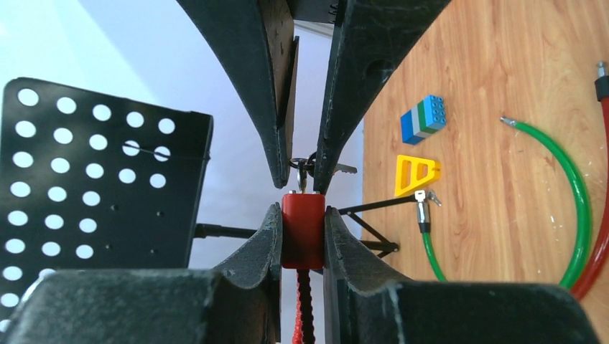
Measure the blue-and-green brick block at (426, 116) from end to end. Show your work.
Actual size ≈ 10.2 cm
Opposite edges: (401, 132), (444, 106)
Size in pixels = √((444 − 401)² + (132 − 106)²) = 50 px
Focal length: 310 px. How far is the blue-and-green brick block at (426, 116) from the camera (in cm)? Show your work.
Depth = focal length × actual size ÷ size in pixels = 310 × 10.2 ÷ 50 = 63.2 cm
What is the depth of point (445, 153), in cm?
58.6
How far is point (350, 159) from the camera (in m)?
0.902
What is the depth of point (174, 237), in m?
0.494
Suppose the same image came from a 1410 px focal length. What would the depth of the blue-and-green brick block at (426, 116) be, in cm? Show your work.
Depth = focal length × actual size ÷ size in pixels = 1410 × 10.2 ÷ 50 = 287.6 cm
